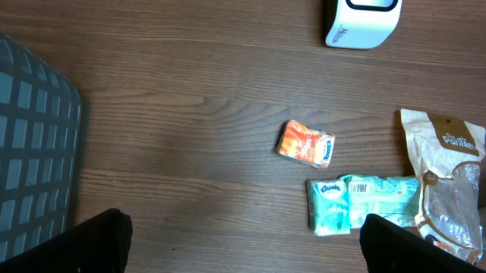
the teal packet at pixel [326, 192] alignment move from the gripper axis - right: 11.6 cm, then down: 14.9 cm
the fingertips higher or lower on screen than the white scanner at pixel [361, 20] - lower
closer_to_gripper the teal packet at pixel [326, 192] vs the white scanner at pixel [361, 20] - the teal packet
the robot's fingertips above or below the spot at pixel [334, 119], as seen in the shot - below
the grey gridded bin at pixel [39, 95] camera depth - 23.9 cm
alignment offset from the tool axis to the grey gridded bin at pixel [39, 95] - left: 20.0 cm, then up: 0.4 cm
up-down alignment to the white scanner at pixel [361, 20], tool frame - up: 6.9 cm
